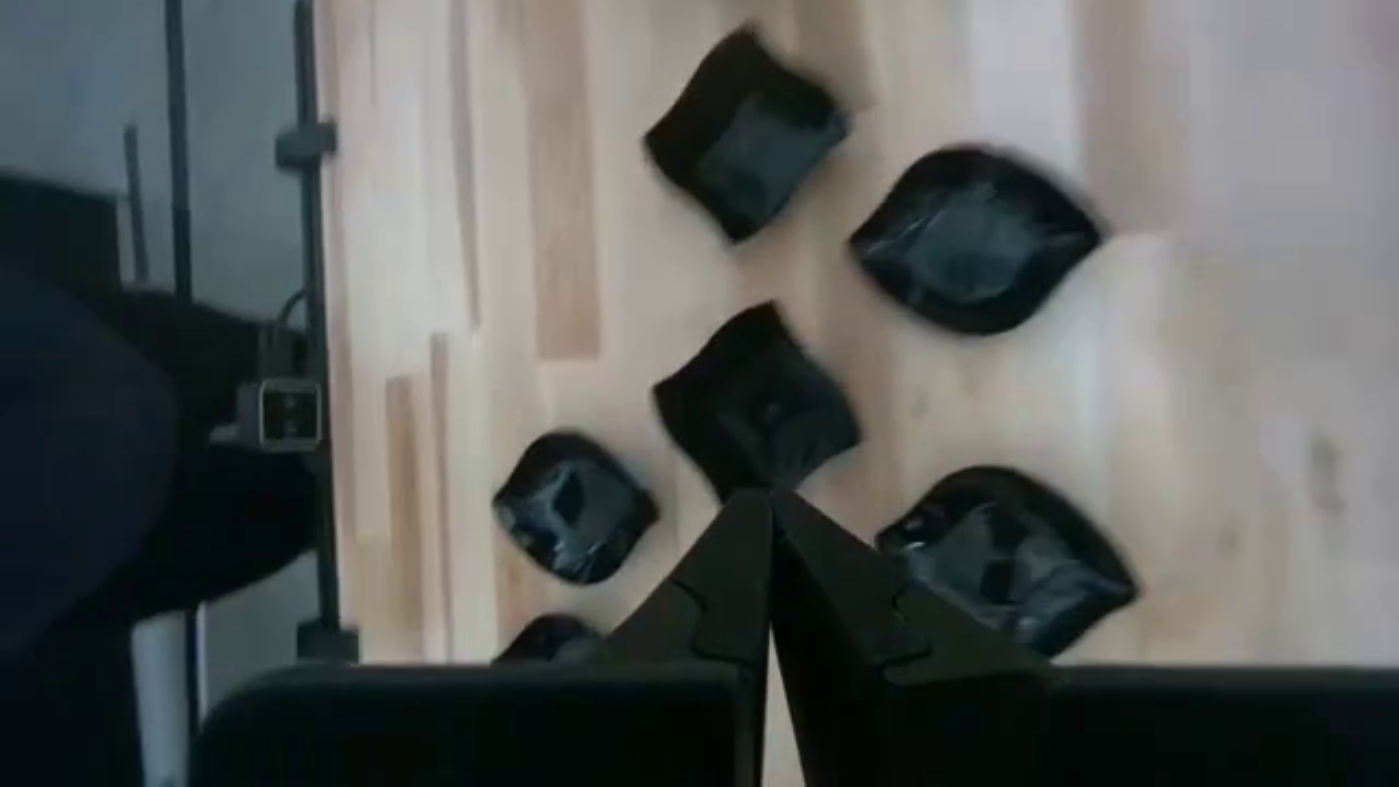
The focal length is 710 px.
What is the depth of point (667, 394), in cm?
38.0
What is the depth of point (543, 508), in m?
0.415
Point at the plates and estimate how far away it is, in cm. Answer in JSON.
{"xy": [755, 405], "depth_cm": 35.9}
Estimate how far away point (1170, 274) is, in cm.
32.2
